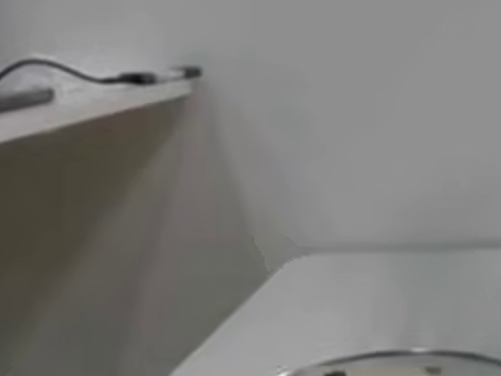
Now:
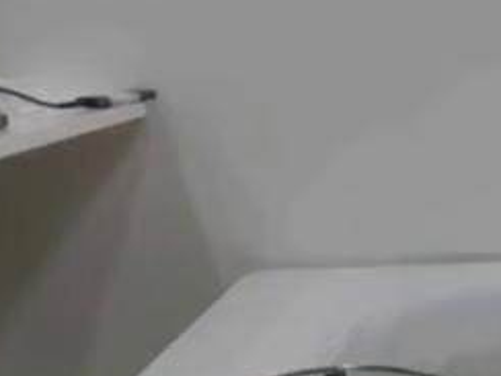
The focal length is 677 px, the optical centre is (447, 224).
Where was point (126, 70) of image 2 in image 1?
[170, 47]
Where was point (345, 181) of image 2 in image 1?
[394, 162]
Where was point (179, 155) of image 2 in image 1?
[223, 134]
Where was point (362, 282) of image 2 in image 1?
[412, 266]
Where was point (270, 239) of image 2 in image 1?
[314, 222]
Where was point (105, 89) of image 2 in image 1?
[150, 65]
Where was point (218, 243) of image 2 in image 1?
[261, 226]
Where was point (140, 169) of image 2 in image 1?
[183, 149]
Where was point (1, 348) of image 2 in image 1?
[38, 332]
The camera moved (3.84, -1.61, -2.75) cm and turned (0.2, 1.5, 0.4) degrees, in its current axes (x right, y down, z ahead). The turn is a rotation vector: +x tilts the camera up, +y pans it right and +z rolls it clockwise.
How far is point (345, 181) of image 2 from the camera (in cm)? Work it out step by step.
Match in image 1: (394, 162)
Lens distortion: small
With the camera's turn undone = (394, 162) rotated by (-0.2, -1.5, -0.4) degrees = (376, 165)
Disparity in x = 376 - 345 = 31 px
Pixels from centre = 376 - 447 = -71 px
Depth = (focal length * move right - pixels from centre * move ahead) / disparity = (677 * 3.84 - (-71) * (-2.75)) / 31 = (2599.68 - 195.25) / 31 = 2404.43 / 31 = 77.6 cm
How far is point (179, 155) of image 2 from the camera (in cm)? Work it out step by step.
Match in image 1: (223, 134)
Lens distortion: small
With the camera's turn undone = (223, 134) rotated by (-0.2, -1.5, -0.4) degrees = (203, 137)
Disparity in x = 203 - 179 = 24 px
Pixels from centre = 203 - 447 = -244 px
Depth = (focal length * move right - pixels from centre * move ahead) / disparity = (677 * 3.84 - (-244) * (-2.75)) / 24 = (2599.68 - 671) / 24 = 1928.68 / 24 = 80.4 cm
